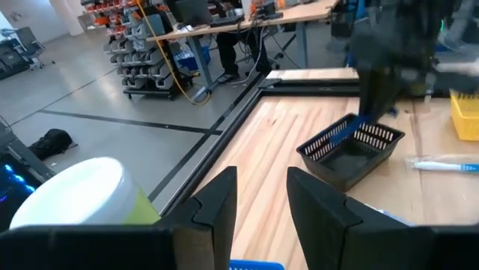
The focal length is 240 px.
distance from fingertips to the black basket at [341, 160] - 40.1 centimetres
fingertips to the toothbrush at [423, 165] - 42.6 centimetres
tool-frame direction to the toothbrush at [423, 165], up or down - down
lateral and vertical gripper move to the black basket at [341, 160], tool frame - right by 18.2 centimetres, down by 14.4 centimetres
